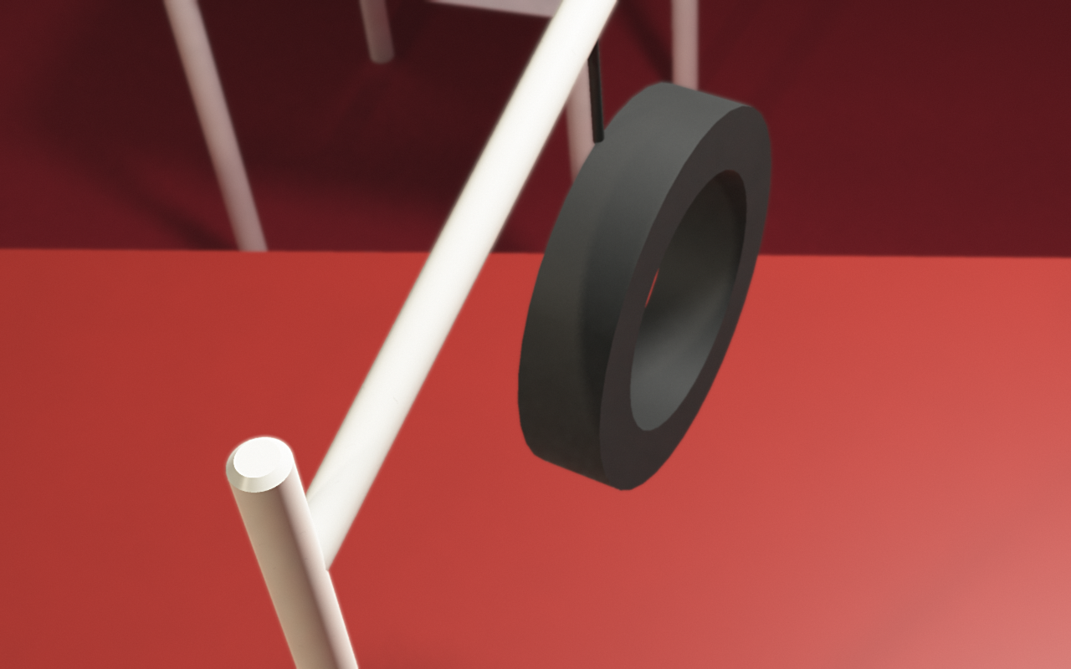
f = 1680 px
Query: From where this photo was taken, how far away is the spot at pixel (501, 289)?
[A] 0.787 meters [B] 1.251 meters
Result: A
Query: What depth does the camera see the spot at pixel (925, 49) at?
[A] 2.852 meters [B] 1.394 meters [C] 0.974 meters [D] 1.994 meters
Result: D
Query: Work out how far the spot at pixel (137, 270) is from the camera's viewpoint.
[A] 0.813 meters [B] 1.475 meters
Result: A
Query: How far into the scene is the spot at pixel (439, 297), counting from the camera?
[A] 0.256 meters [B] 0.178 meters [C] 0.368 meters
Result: C
